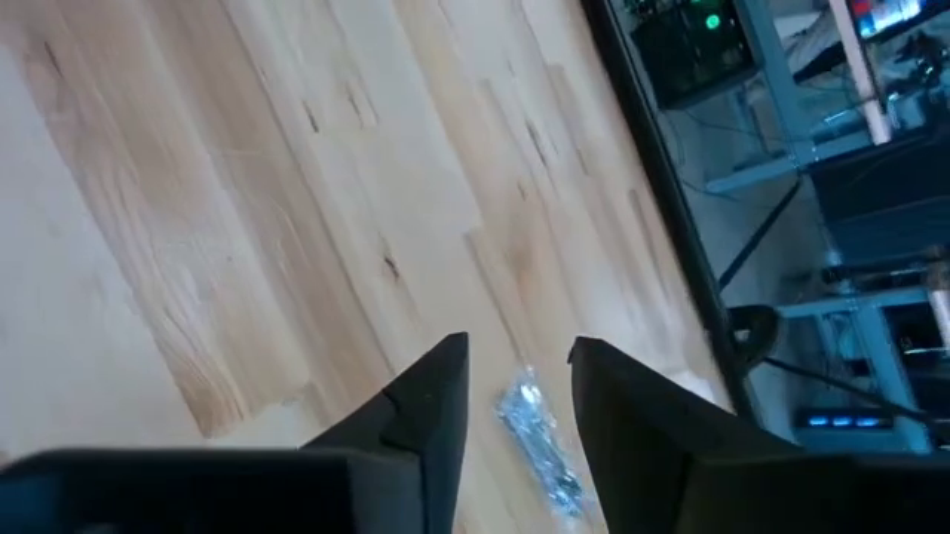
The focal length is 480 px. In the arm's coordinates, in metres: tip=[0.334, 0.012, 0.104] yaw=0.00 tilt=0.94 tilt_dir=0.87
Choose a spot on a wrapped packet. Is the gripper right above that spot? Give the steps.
Wrapped packet: at (538, 442)
Where the gripper would land: (307, 380)
Gap right in the image ~ 0.138 m
Gap up in the image ~ -0.027 m
Image right, in the arm's axes = (cos(yaw), sin(yaw)) = (cos(0.00), sin(0.00)) = (1.000, 0.000)
Image up, in the arm's axes = (-sin(yaw), cos(yaw)) = (0.000, 1.000)
Move = gap right * image right + gap up * image up = 0.138 * (1.000, 0.000) + (-0.027) * (0.000, 1.000) = (0.138, -0.027) m
Target = tip + move = (0.334, 0.012) + (0.138, -0.027) = (0.472, -0.015) m
Distance to move = sqrt(0.138**2 + (-0.027)**2) = 0.141 m
Lined up (within 0.02 m)? 0.141 >= 0.02, so no
